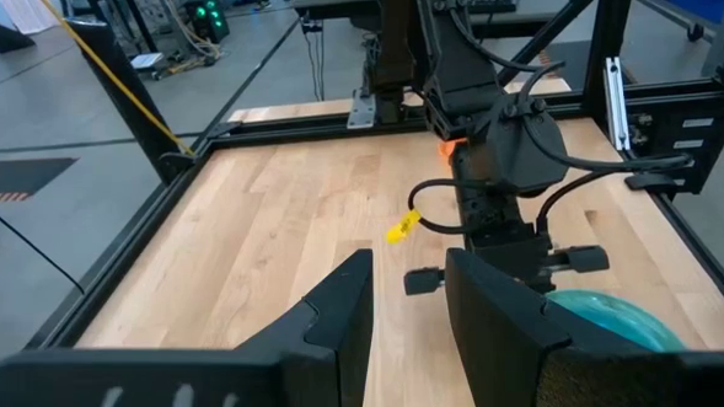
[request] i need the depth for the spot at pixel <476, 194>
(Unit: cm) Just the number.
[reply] 35
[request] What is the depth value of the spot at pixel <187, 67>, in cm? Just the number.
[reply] 420
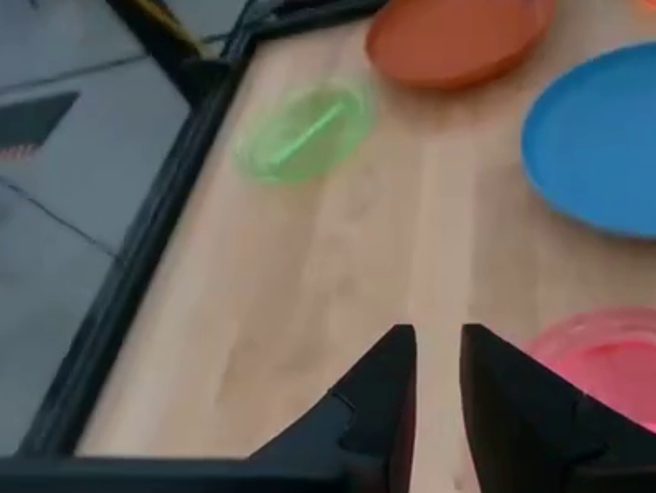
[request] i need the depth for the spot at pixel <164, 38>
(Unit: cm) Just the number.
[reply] 165
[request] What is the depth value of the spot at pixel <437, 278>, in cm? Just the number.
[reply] 40
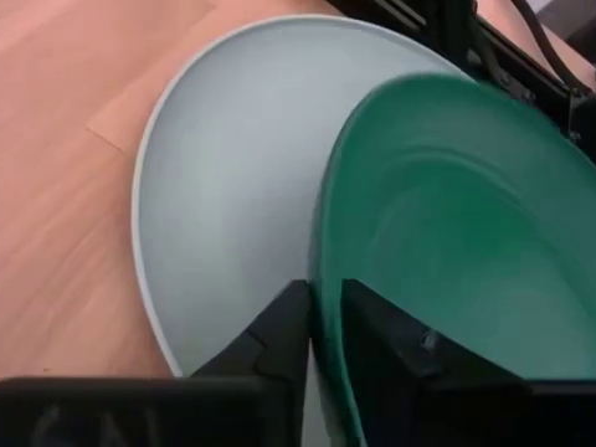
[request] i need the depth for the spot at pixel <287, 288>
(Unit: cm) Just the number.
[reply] 10
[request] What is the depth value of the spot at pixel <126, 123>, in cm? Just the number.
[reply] 17
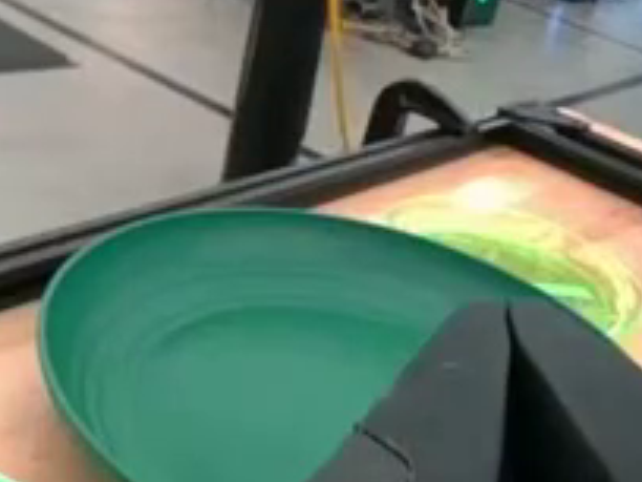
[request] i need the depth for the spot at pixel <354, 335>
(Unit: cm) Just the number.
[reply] 48
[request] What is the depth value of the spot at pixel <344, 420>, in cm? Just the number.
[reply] 43
